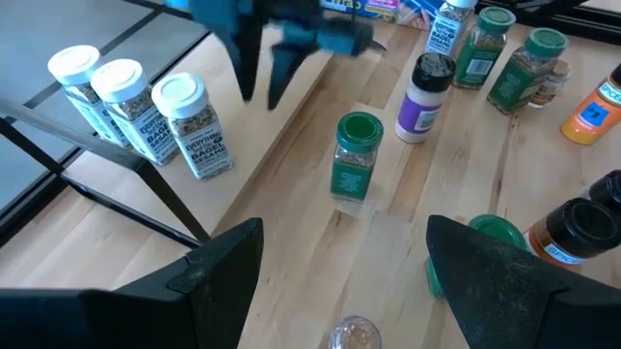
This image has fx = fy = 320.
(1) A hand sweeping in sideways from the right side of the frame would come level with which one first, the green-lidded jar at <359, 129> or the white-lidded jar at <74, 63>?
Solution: the green-lidded jar
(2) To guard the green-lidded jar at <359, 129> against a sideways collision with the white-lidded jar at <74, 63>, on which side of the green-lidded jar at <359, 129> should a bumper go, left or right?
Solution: left
